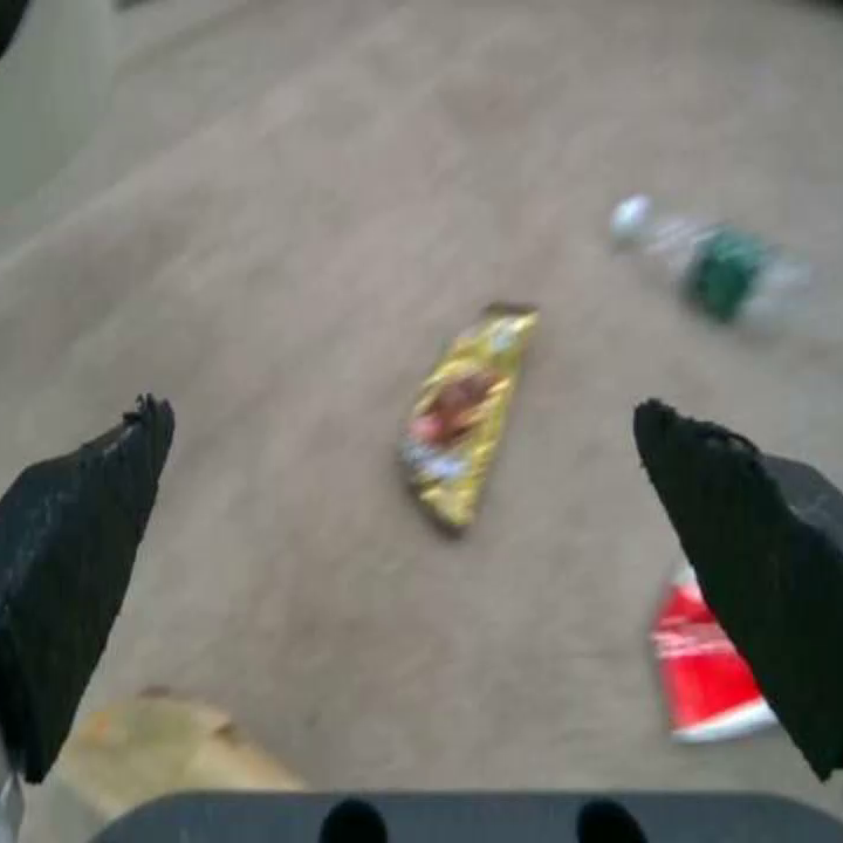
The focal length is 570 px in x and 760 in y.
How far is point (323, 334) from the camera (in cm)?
54.8
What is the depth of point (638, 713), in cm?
37.7
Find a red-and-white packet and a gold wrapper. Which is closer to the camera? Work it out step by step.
Red-and-white packet: at (717, 704), depth ≈ 36.8 cm
Gold wrapper: at (459, 417), depth ≈ 48.5 cm
Depths: 36.8 < 48.5
Answer: red-and-white packet
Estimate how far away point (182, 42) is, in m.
0.863
